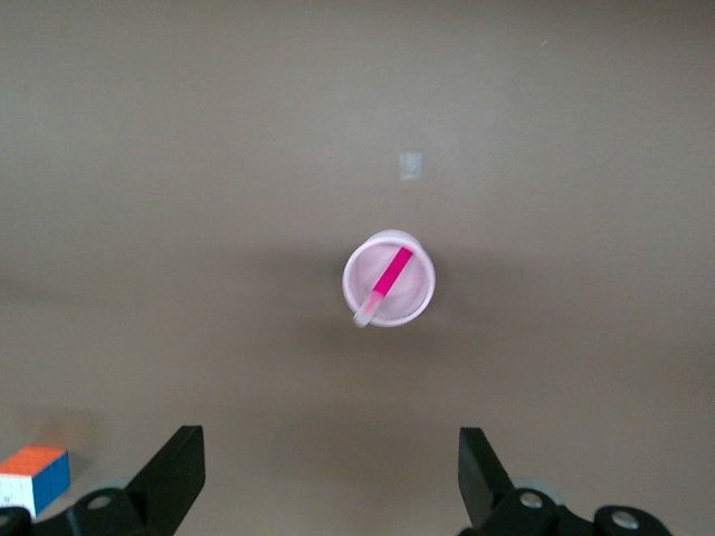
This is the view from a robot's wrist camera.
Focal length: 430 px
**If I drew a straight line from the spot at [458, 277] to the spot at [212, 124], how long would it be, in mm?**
About 341 millimetres.

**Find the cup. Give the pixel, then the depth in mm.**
[417, 300], 462 millimetres

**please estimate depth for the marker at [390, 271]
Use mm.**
About 468 millimetres.

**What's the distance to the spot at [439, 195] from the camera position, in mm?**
About 501 millimetres.

